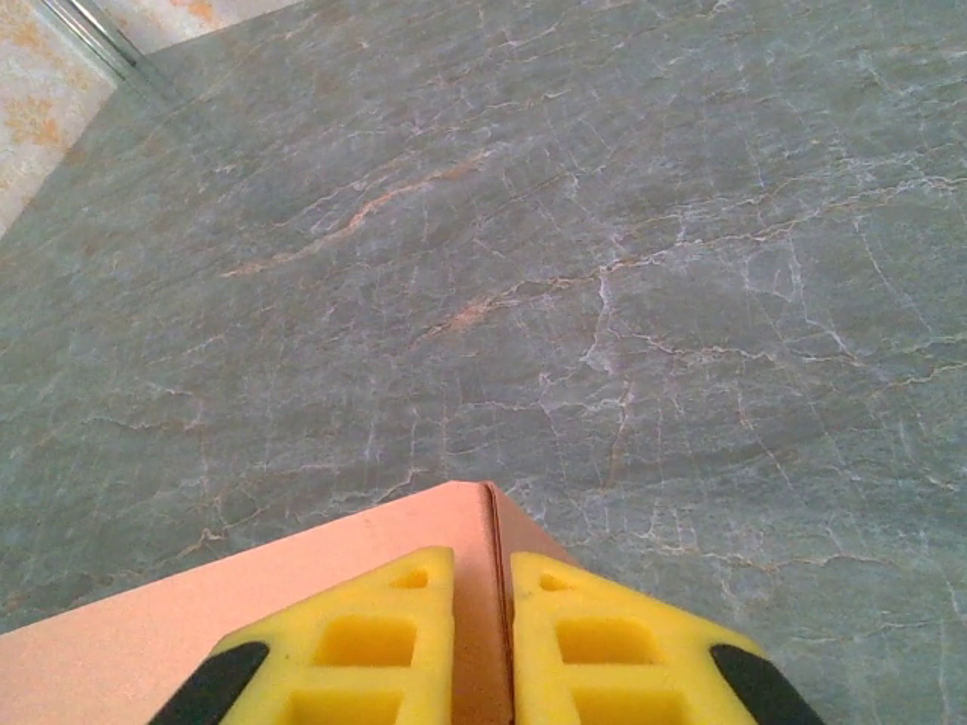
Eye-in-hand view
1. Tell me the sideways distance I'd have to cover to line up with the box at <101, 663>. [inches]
3.0 to the left
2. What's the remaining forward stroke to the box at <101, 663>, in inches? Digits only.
0.4
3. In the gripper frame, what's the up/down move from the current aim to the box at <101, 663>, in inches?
1.3 down
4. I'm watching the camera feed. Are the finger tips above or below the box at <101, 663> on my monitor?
above
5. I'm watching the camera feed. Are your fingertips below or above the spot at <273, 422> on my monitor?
below
